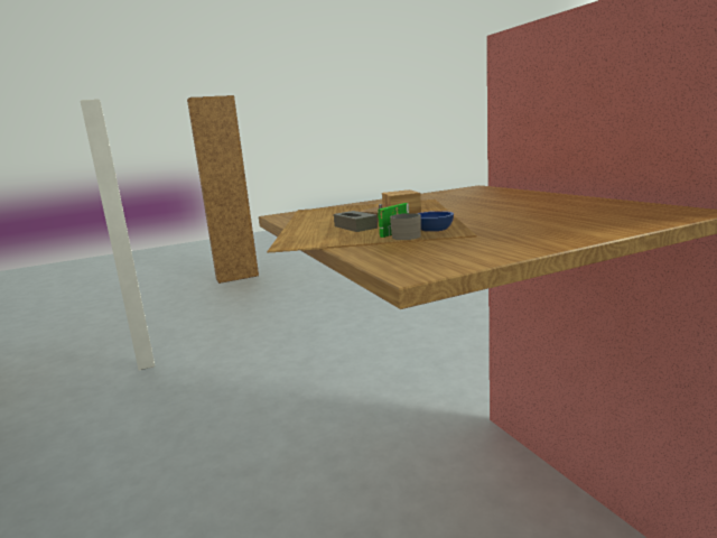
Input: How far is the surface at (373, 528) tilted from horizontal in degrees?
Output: 0 deg
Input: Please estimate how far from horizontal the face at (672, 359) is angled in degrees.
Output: 90 deg
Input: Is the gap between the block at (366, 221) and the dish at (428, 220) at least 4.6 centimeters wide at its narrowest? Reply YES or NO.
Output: YES
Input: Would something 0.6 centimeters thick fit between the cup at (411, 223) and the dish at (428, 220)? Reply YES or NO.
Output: YES
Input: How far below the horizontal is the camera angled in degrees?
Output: 16 deg
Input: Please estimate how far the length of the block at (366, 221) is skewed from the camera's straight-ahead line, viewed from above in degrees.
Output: 30 deg
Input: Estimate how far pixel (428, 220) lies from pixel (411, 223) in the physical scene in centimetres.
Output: 5.3 centimeters
